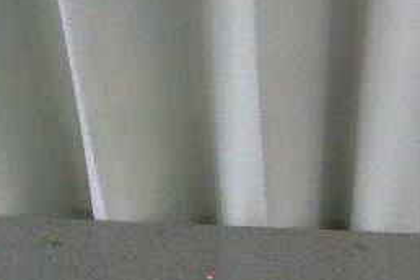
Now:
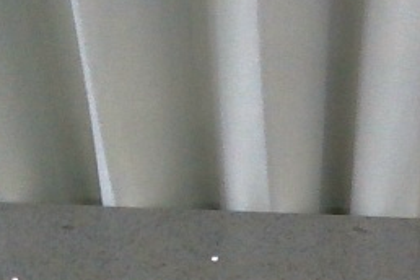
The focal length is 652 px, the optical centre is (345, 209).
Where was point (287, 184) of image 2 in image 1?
[285, 198]
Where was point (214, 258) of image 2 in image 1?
[208, 276]
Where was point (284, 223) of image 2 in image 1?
[282, 239]
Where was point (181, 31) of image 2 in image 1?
[175, 40]
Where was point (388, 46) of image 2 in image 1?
[391, 57]
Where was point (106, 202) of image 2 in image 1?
[97, 216]
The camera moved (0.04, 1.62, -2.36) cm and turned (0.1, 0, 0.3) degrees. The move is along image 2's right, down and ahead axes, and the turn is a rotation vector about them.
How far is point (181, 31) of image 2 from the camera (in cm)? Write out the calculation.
Same point in image 1: (175, 40)
Lens distortion: small
With the camera's turn undone = (175, 40) rotated by (-0.1, 0, -0.3) degrees = (174, 42)
Shift in y = 42 - 31 = 11 px
Pixels from centre = 42 - 209 = -167 px
Depth = (focal length × move down - pixels from centre × move ahead) / shift = (652 × 1.62 - (-167) × (-2.36)) / 11 = (1056.24 - 394.12) / 11 = 662.12 / 11 = 60.2 cm
